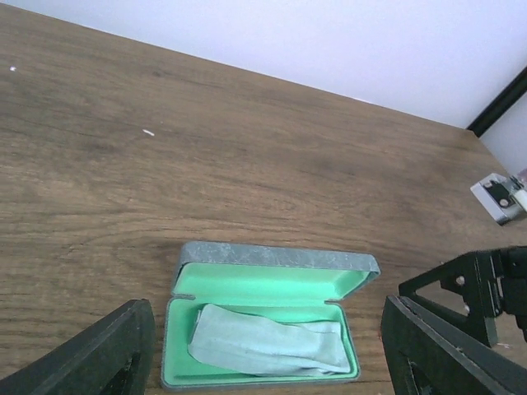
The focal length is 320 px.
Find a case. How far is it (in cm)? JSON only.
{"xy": [281, 284], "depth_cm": 28.8}
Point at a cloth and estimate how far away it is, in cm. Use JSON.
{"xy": [249, 345], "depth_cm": 25.9}
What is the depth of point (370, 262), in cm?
26.2
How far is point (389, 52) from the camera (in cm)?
64.2
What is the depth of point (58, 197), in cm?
29.9
